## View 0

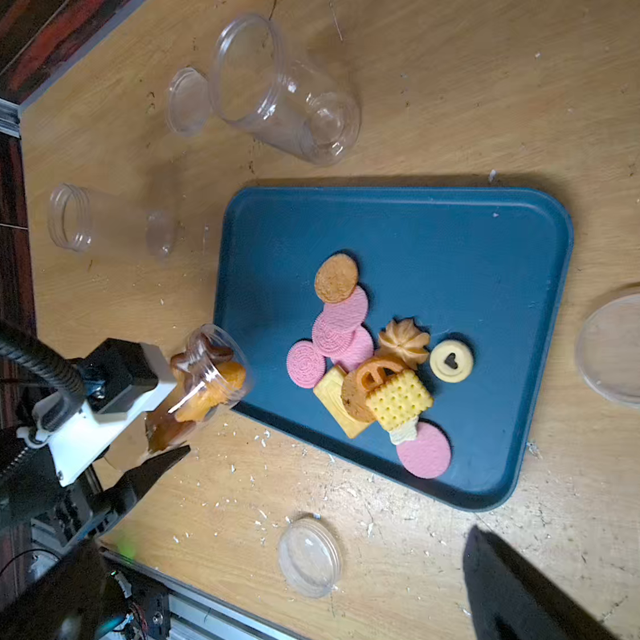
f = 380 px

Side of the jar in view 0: left.
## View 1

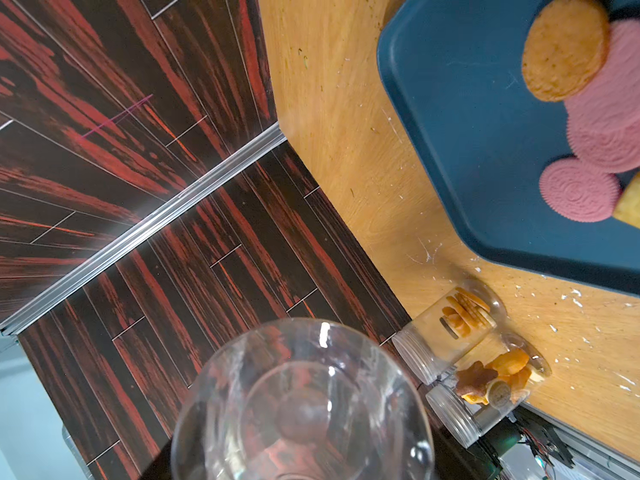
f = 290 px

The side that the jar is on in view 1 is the right.
